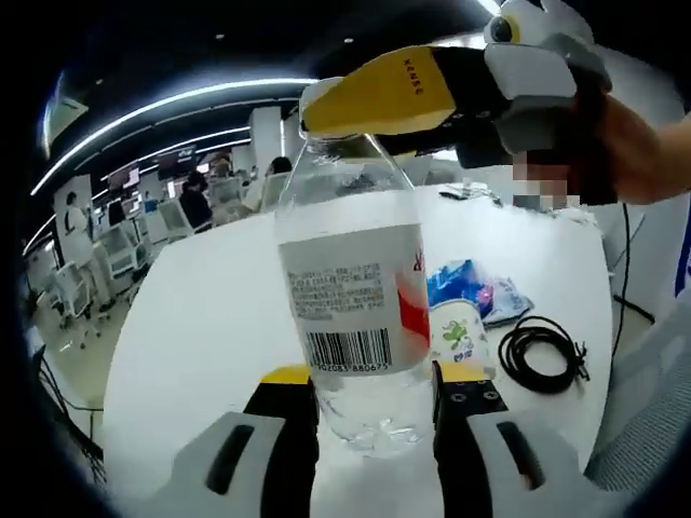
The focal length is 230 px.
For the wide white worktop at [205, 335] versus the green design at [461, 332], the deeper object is the wide white worktop.
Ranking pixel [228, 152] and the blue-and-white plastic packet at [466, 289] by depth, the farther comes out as pixel [228, 152].
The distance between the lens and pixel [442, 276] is three hundred twenty millimetres.
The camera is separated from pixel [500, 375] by two hundred two millimetres.
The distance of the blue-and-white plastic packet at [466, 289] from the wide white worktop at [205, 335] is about three hundred ninety-six millimetres.
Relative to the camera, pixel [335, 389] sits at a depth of eighty-two millimetres.
